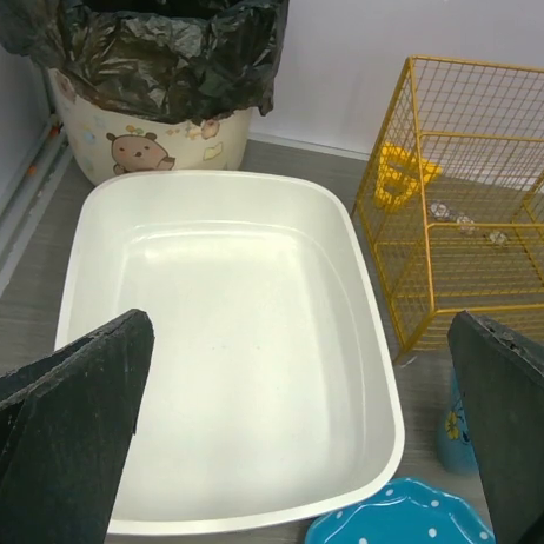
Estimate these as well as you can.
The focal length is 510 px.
1. Tell me how far the end effector's fingertips are from the waste bin located at (179,145). Roughly is fine.
The Euclidean distance from the gripper fingertips to the waste bin located at (179,145) is 0.43 m.
